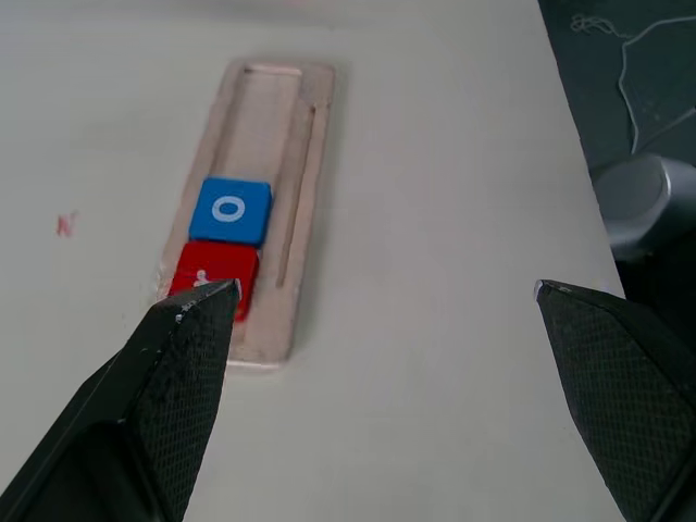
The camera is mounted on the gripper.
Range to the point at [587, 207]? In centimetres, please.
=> ~20.6cm
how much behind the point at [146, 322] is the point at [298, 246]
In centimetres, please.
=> ~11.7cm
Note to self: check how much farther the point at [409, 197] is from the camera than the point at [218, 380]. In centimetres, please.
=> ~11.9cm
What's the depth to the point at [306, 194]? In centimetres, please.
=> ~20.0cm
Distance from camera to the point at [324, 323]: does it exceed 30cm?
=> no
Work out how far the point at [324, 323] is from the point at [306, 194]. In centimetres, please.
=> ~6.2cm
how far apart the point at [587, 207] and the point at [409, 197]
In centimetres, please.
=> ~8.7cm
